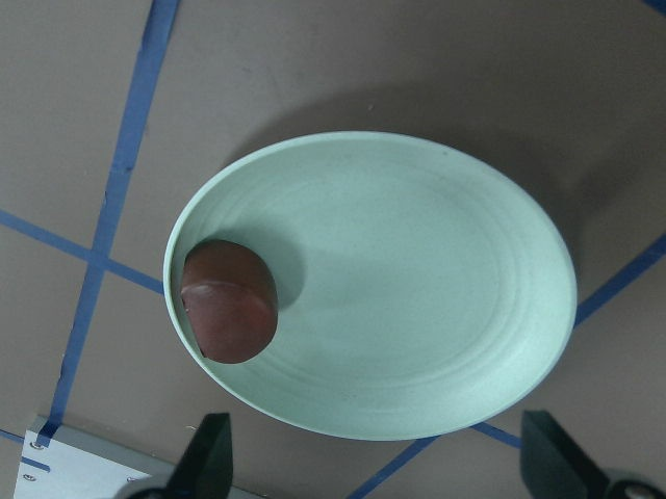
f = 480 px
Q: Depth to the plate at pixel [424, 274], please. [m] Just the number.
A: 0.247
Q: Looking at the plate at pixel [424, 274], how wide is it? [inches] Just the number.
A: 7.5
